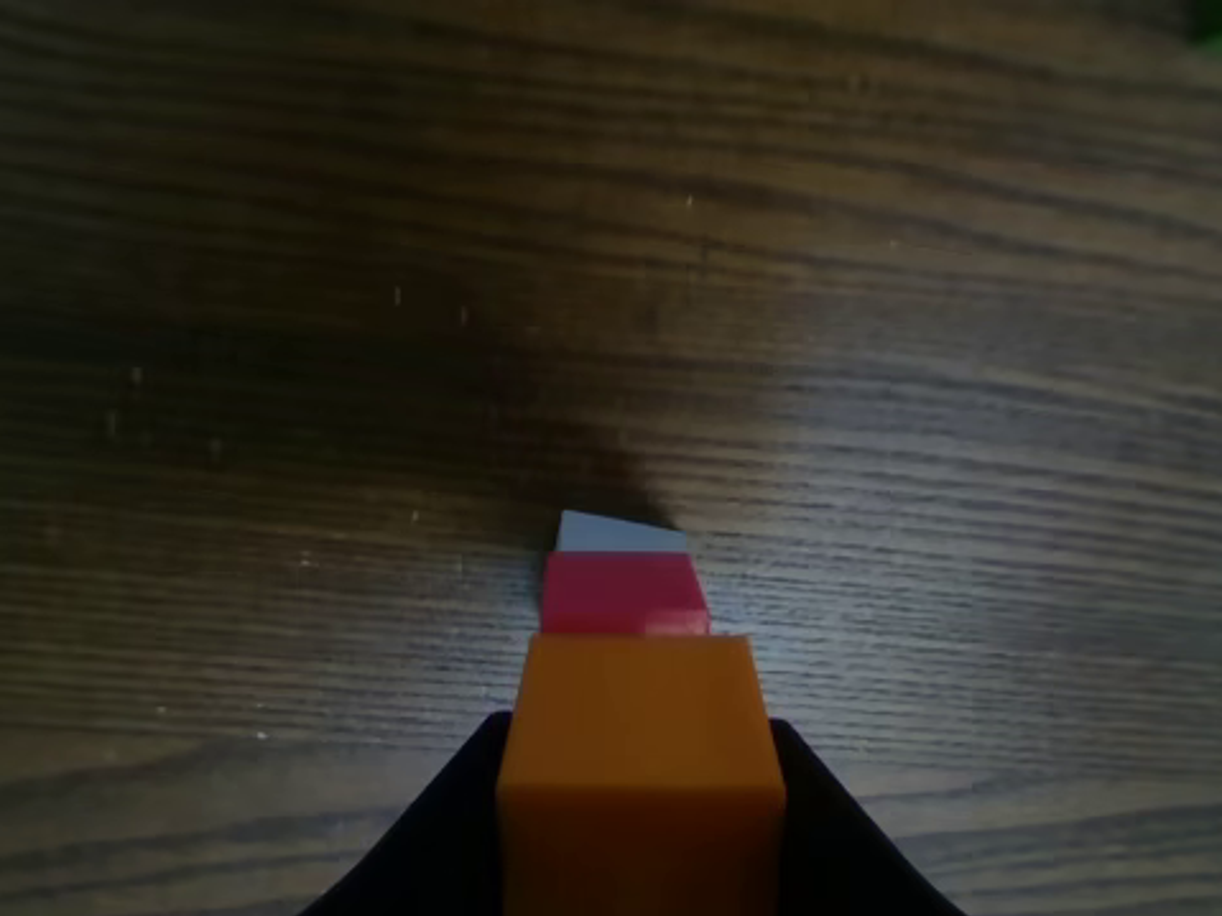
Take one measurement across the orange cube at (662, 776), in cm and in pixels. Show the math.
Actual size: about 2.5 cm
Endpoints: (501, 776), (779, 776)
Size in pixels = 779 - 501 = 278 px
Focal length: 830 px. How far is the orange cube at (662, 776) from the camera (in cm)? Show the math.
Distance = focal length * actual size / size in pixels = 830 * 2.5 / 278 = 7.5 cm
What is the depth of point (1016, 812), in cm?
19.2
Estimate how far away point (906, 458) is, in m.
0.174
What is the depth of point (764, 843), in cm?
7.5
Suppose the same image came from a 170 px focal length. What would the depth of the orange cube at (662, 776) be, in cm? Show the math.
Distance = focal length * actual size / size in pixels = 170 * 2.5 / 278 = 1.5 cm
